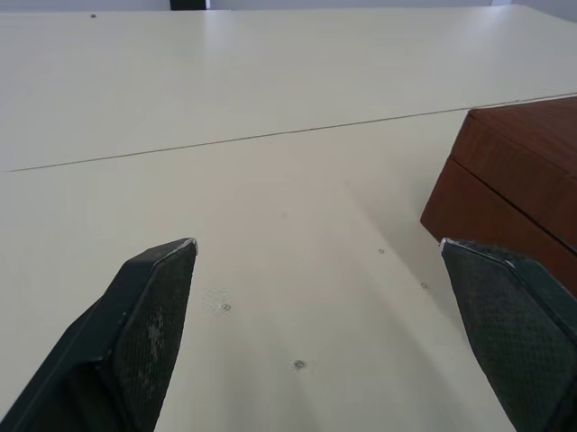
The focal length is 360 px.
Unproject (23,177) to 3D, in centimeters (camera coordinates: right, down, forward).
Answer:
(-17.8, -2.5, 23.5)

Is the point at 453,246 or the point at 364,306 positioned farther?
the point at 364,306

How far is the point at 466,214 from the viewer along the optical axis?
7.80 inches

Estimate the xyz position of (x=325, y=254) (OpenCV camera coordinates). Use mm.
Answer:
(21, 22, 205)

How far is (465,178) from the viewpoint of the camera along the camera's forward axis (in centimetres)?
19.4

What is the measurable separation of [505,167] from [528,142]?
0.015 meters

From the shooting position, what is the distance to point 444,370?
0.513 feet

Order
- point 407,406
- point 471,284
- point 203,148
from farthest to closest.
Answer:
point 203,148
point 407,406
point 471,284

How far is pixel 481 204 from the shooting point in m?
0.188

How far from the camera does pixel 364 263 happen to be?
0.203m

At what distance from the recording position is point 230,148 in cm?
28.2

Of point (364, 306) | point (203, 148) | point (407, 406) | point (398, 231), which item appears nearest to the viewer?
point (407, 406)

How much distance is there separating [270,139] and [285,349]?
7.31 inches

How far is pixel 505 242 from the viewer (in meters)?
0.179

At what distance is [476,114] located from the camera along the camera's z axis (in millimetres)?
181

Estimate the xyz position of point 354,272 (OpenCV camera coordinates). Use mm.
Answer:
(36, 31, 197)

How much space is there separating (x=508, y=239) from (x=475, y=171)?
0.127ft

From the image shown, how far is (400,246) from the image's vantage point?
0.217 metres

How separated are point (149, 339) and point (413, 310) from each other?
0.486ft

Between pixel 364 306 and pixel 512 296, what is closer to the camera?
pixel 512 296

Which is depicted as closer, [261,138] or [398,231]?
[398,231]

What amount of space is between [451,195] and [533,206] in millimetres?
47

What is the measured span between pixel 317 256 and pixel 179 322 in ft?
0.410
